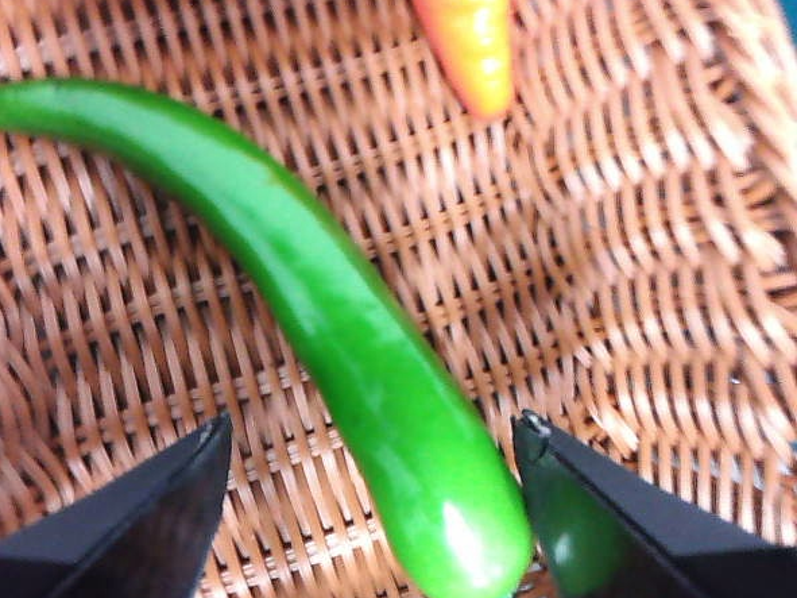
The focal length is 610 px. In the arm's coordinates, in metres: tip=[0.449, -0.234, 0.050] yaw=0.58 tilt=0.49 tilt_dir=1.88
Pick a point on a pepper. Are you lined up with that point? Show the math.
Pepper: at (327, 323)
Spot straight below the gripper: (375, 432)
Offset right in the picture ≈ -0.011 m
Offset up in the picture ≈ 0.023 m
Picture right, in the arm's axes = (cos(yaw), sin(yaw)) = (cos(0.58), sin(0.58)) = (0.836, 0.548)
Picture up, in the arm's axes = (-sin(yaw), cos(yaw)) = (-0.548, 0.836)
Move = offset right · picture right + offset up · picture up = -0.011 · (0.836, 0.548) + 0.023 · (-0.548, 0.836) = (-0.022, 0.013) m
New position = tip + move = (0.449, -0.234) + (-0.022, 0.013) = (0.427, -0.221) m
Length of the move = √((-0.022)² + 0.013²) = 0.026 m
Lined up (within 0.02 m)? 0.026 ≥ 0.02, so no
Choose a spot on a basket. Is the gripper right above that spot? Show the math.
Basket: at (635, 253)
Spot straight below the gripper: (375, 432)
Offset right in the picture ≈ 0.063 m
Offset up in the picture ≈ 0.041 m
Picture right, in the arm's axes = (cos(yaw), sin(yaw)) = (cos(0.58), sin(0.58)) = (0.836, 0.548)
Picture up, in the arm's axes = (-sin(yaw), cos(yaw)) = (-0.548, 0.836)
Move = offset right · picture right + offset up · picture up = 0.063 · (0.836, 0.548) + 0.041 · (-0.548, 0.836) = (0.030, 0.069) m
New position = tip + move = (0.449, -0.234) + (0.030, 0.069) = (0.479, -0.165) m
Length of the move = √(0.030² + 0.069²) = 0.075 m
Lined up (within 0.02 m)? 0.075 ≥ 0.02, so no
